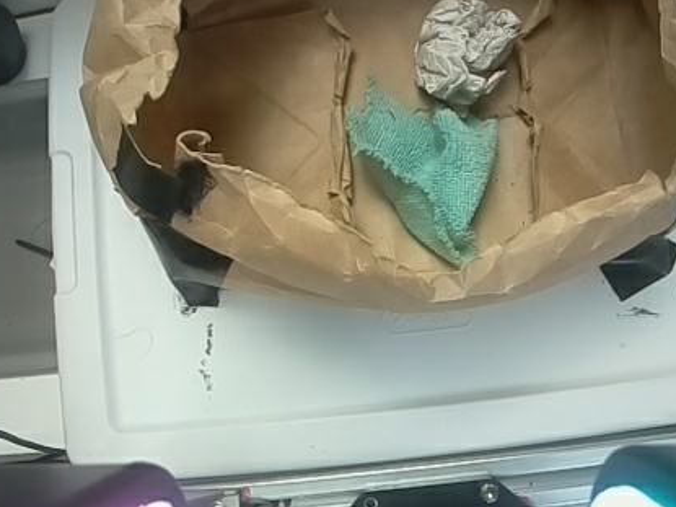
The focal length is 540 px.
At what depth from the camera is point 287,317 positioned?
29.8cm

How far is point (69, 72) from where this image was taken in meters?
0.342

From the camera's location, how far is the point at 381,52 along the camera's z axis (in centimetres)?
30.3

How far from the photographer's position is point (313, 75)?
0.300 meters

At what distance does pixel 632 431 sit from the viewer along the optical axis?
10.84 inches

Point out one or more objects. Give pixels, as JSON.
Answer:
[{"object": "white board", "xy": [412, 364]}, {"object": "blue cloth", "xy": [437, 167]}]

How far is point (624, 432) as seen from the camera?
0.276m

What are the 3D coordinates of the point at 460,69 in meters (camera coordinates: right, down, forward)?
(0.062, -0.093, 0.276)

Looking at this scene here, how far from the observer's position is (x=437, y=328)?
0.953 feet

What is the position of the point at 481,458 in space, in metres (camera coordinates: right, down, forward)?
(0.077, 0.111, 0.278)

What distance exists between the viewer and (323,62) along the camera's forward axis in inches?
11.85
